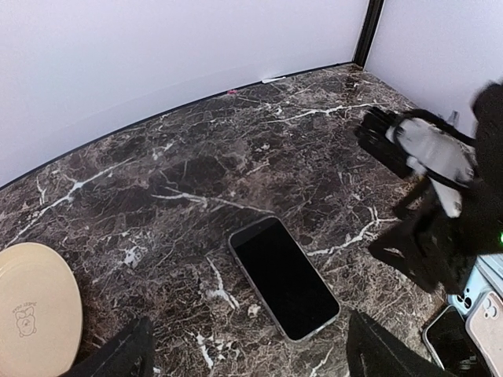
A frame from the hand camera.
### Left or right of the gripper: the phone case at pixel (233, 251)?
left

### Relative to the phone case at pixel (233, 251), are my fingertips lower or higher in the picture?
lower

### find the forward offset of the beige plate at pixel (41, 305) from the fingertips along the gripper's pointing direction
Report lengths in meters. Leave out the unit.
0.102

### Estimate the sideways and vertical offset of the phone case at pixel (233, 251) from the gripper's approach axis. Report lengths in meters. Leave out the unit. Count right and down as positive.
(-0.018, 0.105)

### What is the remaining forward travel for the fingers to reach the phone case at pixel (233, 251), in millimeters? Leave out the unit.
192

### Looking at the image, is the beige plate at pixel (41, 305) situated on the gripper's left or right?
left

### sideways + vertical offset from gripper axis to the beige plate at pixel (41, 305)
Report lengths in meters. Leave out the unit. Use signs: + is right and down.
(-0.255, 0.143)

